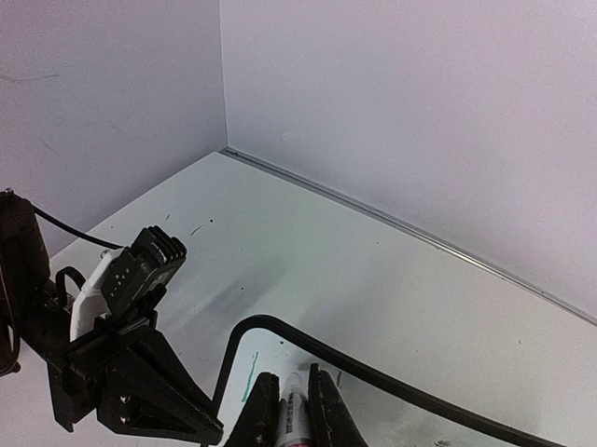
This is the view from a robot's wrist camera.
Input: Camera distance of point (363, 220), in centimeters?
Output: About 50.2 cm from the camera.
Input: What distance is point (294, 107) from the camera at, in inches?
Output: Depth: 21.4 in.
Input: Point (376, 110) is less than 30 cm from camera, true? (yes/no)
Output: No
